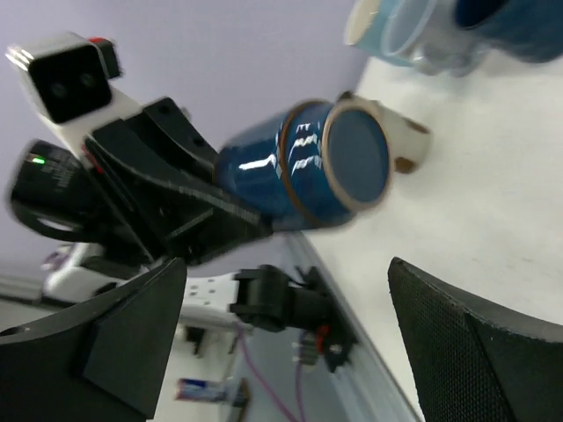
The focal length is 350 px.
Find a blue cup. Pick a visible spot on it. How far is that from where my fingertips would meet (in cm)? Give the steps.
Where the fingertips would meet: at (285, 258), depth ≈ 14.9 cm
Blue cup: at (311, 166), depth ≈ 13.9 cm
Forward = object depth − fingertip depth = 13.9 − 14.9 = -1.0 cm
Right of the fingertips ≈ 1.1 cm
Down from the fingertips ≈ -3.8 cm
Total distance = √(forward² + right² + down²) = √((-1.0)² + 1.1² + (-3.8)²) = 4.1 cm
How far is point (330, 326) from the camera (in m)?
0.518
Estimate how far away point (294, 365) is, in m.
0.624
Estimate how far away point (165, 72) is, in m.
0.646
